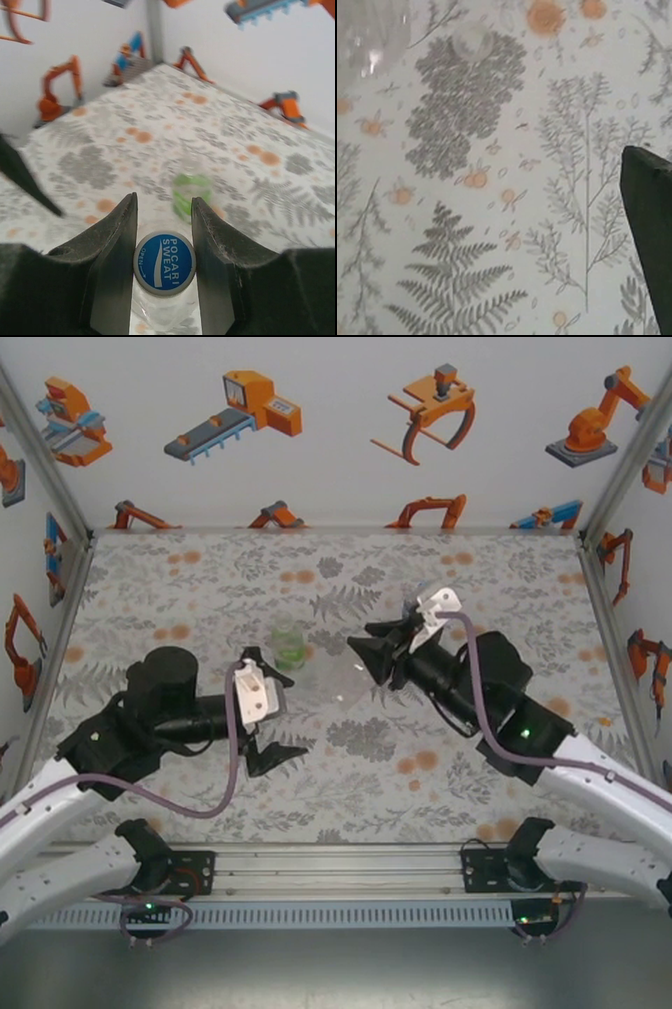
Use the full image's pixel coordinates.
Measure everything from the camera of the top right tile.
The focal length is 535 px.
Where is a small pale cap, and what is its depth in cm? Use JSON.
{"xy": [472, 42], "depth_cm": 43.7}
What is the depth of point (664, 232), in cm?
11.5
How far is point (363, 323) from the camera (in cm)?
38.0
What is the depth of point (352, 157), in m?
0.43
